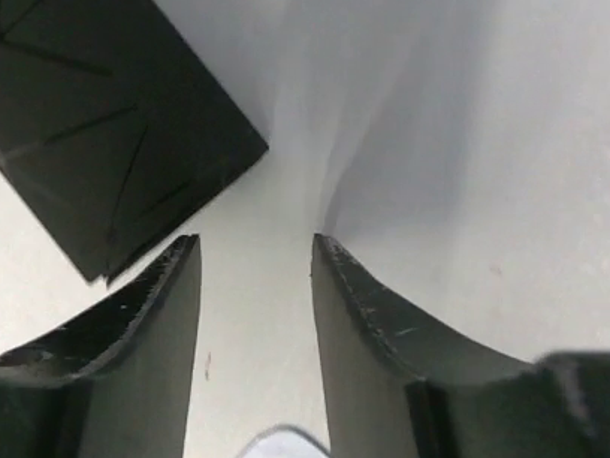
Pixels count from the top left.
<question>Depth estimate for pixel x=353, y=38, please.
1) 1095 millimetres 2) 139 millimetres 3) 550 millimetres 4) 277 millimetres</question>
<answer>2</answer>
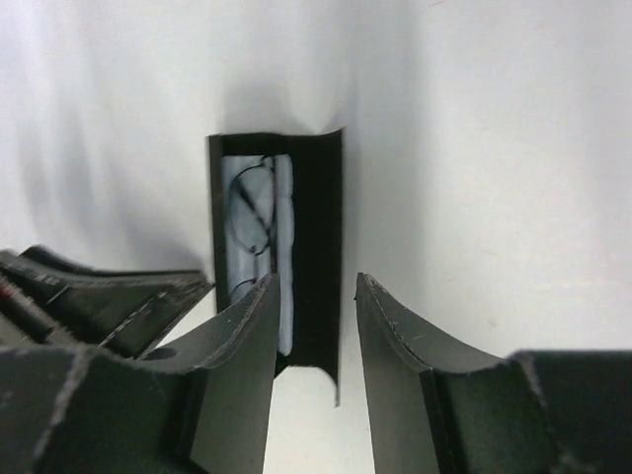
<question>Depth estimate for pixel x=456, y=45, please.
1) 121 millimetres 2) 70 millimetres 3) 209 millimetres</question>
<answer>3</answer>
